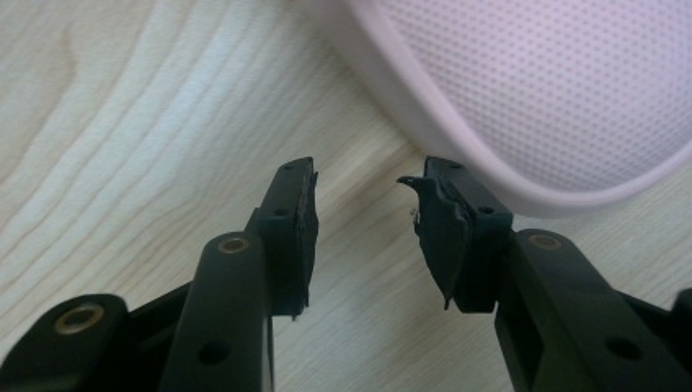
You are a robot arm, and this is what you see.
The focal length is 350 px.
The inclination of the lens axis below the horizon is 81 degrees.
